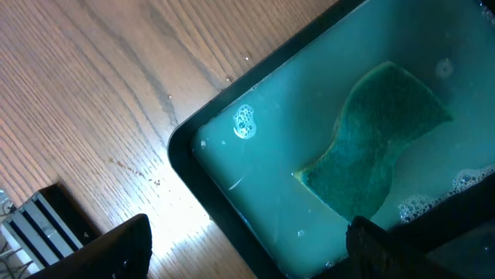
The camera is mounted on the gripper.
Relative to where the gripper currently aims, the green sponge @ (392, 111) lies 0.107 m to the right and 0.009 m up.
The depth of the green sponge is 0.185 m.
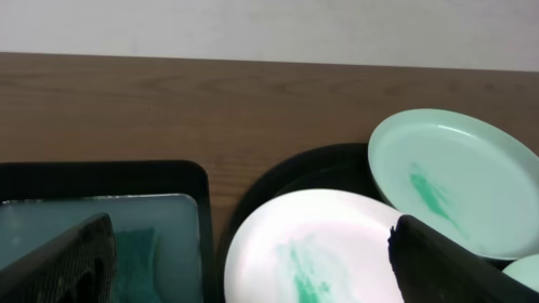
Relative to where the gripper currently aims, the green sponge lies 0.079 m to the left and 0.135 m down.
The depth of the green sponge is 0.234 m.
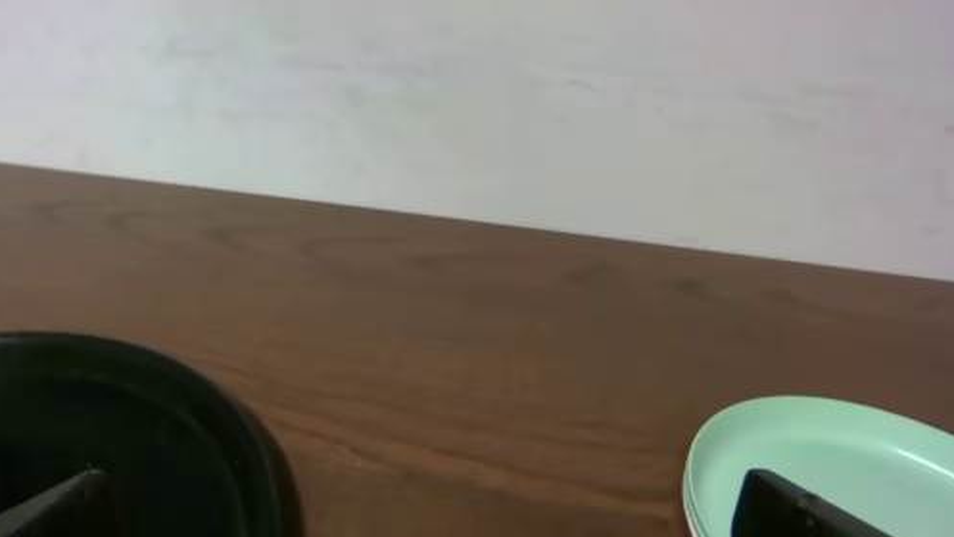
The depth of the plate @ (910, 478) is 0.323 m.
